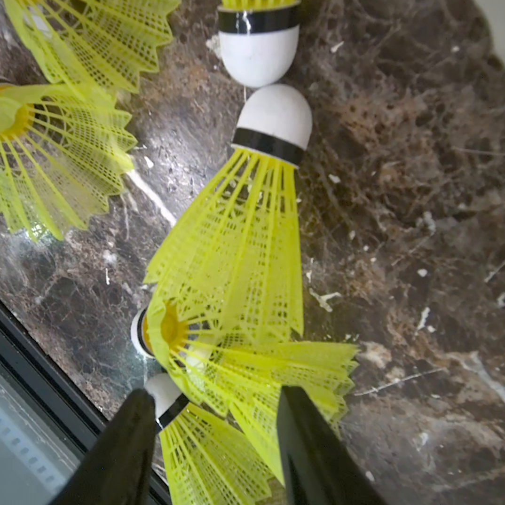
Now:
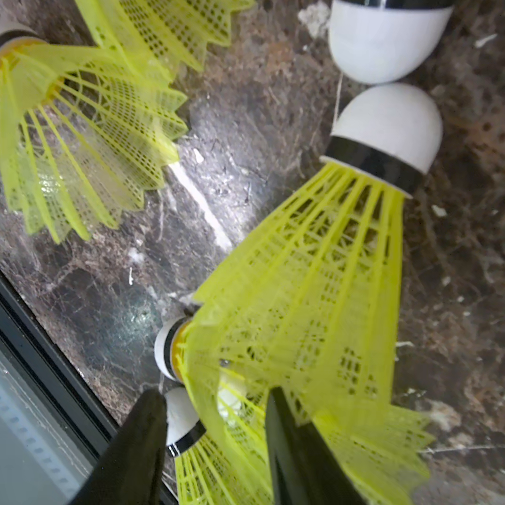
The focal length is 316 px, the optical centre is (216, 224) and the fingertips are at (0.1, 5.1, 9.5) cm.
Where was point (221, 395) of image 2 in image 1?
[188, 361]
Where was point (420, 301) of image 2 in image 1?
[337, 255]
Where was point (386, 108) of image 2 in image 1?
[264, 102]
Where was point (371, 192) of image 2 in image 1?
[271, 167]
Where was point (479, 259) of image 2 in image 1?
[371, 213]
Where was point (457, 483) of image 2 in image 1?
[402, 415]
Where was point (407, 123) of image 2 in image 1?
[278, 110]
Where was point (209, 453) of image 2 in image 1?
[188, 422]
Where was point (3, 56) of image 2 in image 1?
out of view
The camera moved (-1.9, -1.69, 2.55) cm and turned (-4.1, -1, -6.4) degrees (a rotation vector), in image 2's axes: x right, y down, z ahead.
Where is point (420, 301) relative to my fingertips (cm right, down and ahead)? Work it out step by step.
Same point in image 1: (337, 255)
Lens distortion: small
Corrected for the turn = (337, 255) rotated by (4.1, 1, 6.4) degrees = (340, 246)
Shift in x = 340 - 420 = -80 px
Pixels from centre = 340 - 216 = 124 px
Depth = (focal length * move right - pixels from centre * move ahead) / shift = (316 * (-1.9) - 124 * 2.55) / (-80) = (-600.4 - 316.2) / (-80) = -916.6 / (-80) = 11.5 cm
Right of the camera ~ 7.5 cm
Down from the camera ~ 2.6 cm
Offset = (right, down, depth) - fingertips = (7.5, 2.6, 11.5) - (0.1, 5.1, 9.5) = (7.4, -2.5, 2.0) cm
Would closing now pinch that exact spot? no
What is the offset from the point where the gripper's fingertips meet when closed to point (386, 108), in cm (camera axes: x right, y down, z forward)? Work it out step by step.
Same point in image 1: (264, 102)
Lens distortion: small
Corrected for the turn = (264, 102) rotated by (4.1, 1, 6.4) degrees = (286, 82)
Shift in x = 286 - 386 = -100 px
Pixels from centre = 286 - 216 = 70 px
Depth = (focal length * move right - pixels from centre * move ahead) / shift = (316 * (-1.9) - 70 * 2.55) / (-100) = (-600.4 - 178.5) / (-100) = -778.9 / (-100) = 7.8 cm
Right of the camera ~ 4.2 cm
Down from the camera ~ -2.6 cm
Offset = (right, down, depth) - fingertips = (4.2, -2.6, 7.8) - (0.1, 5.1, 9.5) = (4.1, -7.7, -1.7) cm
Would closing now pinch that exact spot? no
